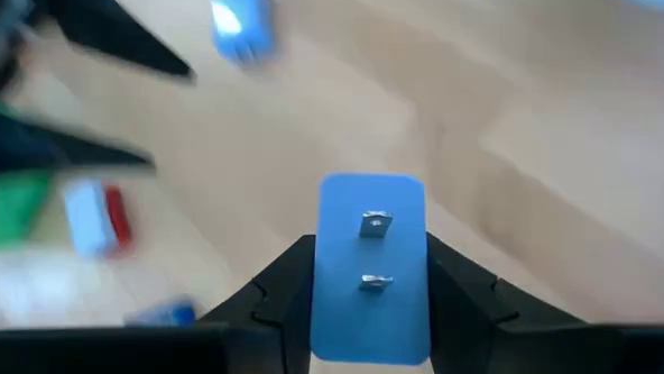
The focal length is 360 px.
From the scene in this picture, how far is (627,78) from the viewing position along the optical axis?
0.22 metres

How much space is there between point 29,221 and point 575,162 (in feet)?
1.70

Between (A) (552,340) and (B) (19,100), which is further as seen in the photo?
(B) (19,100)

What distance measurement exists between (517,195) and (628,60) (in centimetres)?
10.4

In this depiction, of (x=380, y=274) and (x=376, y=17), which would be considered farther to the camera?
(x=376, y=17)

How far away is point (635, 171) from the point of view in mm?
209

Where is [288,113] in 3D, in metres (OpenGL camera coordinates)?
(-0.036, 0.060, -0.302)

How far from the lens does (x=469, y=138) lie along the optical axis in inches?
9.70

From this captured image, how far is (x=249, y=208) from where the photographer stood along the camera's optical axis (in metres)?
0.30

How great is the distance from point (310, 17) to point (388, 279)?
0.28 m

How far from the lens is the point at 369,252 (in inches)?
3.61

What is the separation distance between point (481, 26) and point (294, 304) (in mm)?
257

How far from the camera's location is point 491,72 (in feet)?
0.81

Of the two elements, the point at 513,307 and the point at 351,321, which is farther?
the point at 351,321

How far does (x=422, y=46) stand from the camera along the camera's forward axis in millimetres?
269

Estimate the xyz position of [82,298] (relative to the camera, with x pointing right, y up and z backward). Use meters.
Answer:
(-0.246, -0.110, -0.357)

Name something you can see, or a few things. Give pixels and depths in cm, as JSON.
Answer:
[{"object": "small lavender block", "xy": [370, 267], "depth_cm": 9.0}]

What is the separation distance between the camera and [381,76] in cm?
27.7
